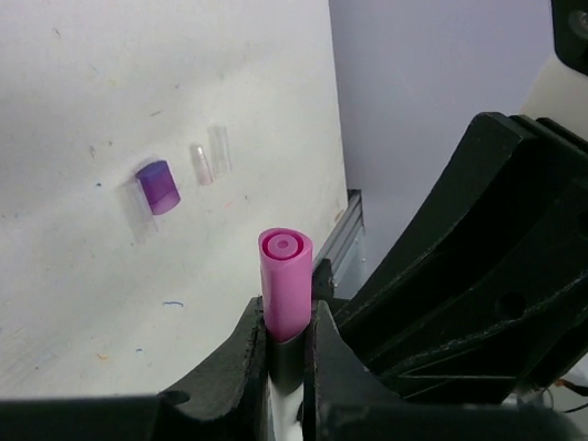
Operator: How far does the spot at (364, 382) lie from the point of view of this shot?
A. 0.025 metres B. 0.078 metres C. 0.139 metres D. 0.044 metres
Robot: B
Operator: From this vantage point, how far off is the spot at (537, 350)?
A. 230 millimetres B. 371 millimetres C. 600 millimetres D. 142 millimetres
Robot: D
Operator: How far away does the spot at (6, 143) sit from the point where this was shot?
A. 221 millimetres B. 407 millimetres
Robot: A
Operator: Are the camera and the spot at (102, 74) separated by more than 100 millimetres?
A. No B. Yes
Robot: B
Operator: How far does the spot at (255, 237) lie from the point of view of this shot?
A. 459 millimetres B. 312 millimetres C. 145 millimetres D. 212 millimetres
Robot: A
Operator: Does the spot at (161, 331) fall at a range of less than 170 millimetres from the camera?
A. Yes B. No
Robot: B
